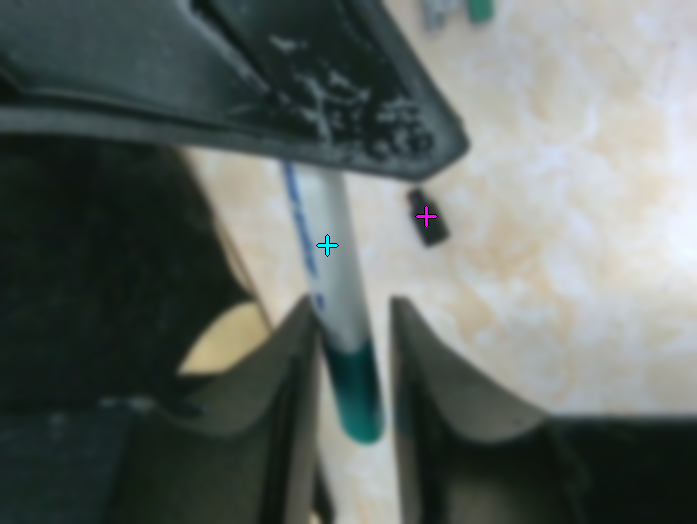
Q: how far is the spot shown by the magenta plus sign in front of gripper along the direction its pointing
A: 12.3 cm
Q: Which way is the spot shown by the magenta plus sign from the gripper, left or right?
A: Right
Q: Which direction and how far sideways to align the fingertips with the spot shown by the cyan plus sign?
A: Left 0.6 cm
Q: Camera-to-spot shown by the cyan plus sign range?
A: 11.4 cm
